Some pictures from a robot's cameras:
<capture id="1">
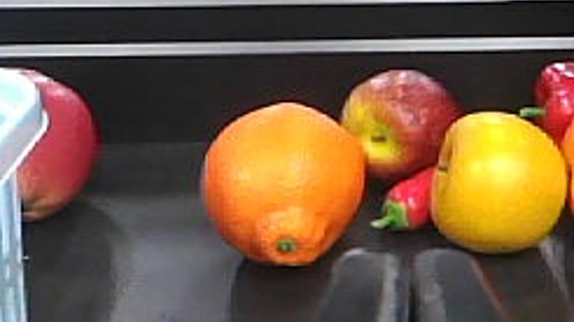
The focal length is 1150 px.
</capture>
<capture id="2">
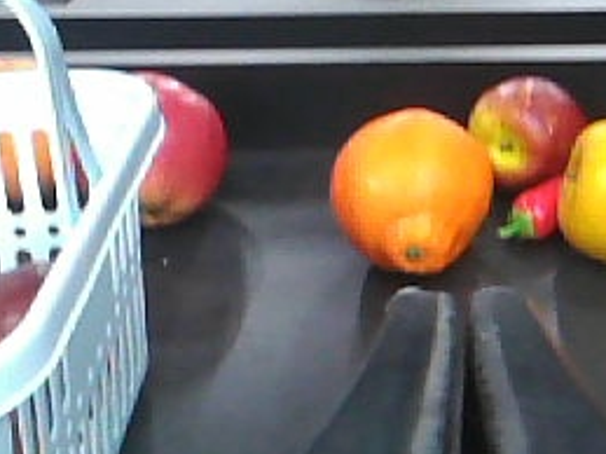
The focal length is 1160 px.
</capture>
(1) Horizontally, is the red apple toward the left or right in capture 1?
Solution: right
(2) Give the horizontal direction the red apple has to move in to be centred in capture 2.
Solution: right
